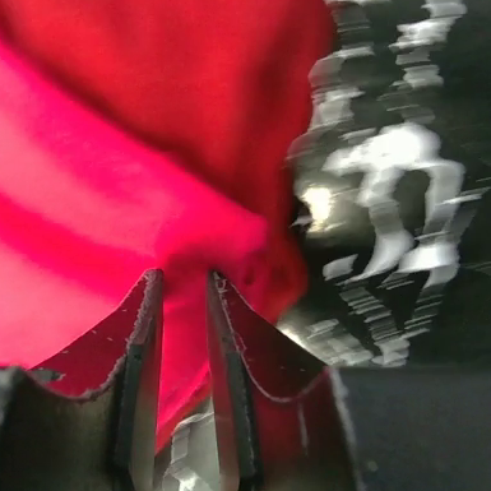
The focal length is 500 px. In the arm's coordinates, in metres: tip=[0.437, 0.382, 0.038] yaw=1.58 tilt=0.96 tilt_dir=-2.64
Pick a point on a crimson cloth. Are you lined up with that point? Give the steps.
Crimson cloth: at (183, 22)
Spot straight below the gripper: (184, 283)
Offset right in the picture ≈ 0.003 m
Offset up in the picture ≈ 0.075 m
Picture right, in the arm's axes = (cos(yaw), sin(yaw)) = (cos(1.58), sin(1.58)) = (-0.009, 1.000)
Picture up, in the arm's axes = (-sin(yaw), cos(yaw)) = (-1.000, -0.009)
Move = offset right × picture right + offset up × picture up = 0.003 × (-0.009, 1.000) + 0.075 × (-1.000, -0.009) = (-0.075, 0.002) m
New position = tip + move = (0.437, 0.382) + (-0.075, 0.002) = (0.362, 0.384) m
Length of the move = √((-0.075)² + 0.002²) = 0.075 m
Lined up (within 0.02 m)? 0.075 ≥ 0.02, so no
